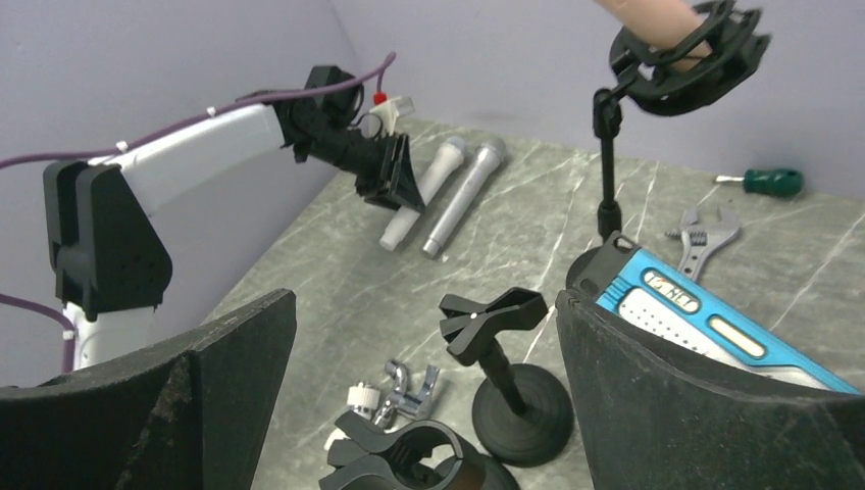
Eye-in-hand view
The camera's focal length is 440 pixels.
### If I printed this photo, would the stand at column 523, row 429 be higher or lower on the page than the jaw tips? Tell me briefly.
In the photo, the stand at column 523, row 429 appears lower than the jaw tips.

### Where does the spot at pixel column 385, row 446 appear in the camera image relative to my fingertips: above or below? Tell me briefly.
The spot at pixel column 385, row 446 appears below the fingertips in the camera image.

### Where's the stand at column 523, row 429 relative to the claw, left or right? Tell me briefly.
Right, judging by the image.

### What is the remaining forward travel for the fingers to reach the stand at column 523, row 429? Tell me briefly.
67 millimetres more.

